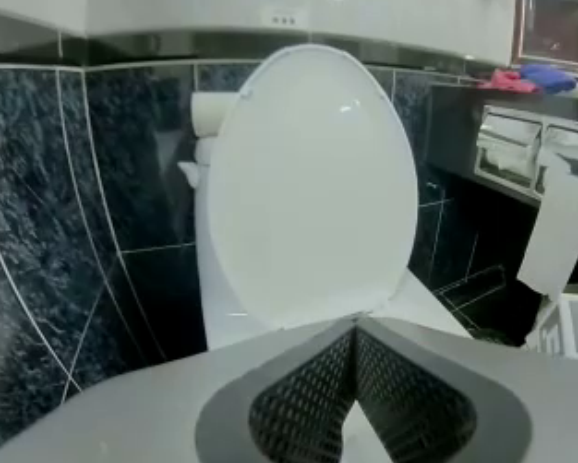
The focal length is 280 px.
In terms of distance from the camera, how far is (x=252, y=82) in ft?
1.173

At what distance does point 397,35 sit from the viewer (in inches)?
20.84

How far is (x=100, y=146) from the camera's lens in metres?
0.531

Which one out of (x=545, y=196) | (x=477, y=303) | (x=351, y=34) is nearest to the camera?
(x=545, y=196)

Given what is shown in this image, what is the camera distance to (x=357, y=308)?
474 mm

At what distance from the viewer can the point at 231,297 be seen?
1.720 ft

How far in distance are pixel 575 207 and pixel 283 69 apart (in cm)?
53.4

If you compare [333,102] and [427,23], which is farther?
[427,23]

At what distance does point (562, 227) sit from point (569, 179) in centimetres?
8.9

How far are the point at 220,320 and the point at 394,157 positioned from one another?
1.382ft

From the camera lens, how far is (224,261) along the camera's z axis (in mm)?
415

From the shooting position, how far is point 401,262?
1.597 feet

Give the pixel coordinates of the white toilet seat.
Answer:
(314, 190)

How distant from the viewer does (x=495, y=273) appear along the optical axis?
105.5 cm

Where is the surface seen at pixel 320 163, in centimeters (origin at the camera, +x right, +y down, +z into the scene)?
(4.6, -10.4, 41.8)

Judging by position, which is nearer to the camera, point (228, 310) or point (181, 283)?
point (228, 310)

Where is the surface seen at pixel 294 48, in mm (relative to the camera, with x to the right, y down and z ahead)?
(-2, -266, 358)

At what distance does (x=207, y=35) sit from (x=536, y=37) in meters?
0.988
